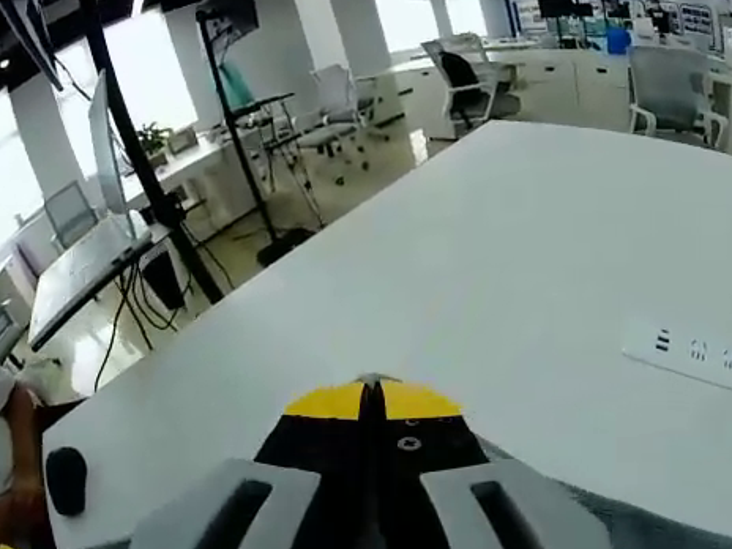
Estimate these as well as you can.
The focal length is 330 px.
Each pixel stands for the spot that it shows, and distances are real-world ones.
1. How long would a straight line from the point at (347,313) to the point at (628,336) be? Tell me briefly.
Roughly 293 mm.
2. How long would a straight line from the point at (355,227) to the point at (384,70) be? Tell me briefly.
Roughly 4211 mm.
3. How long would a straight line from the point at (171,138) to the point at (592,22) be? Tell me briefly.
Roughly 5908 mm.
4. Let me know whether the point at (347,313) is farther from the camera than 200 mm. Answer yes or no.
yes
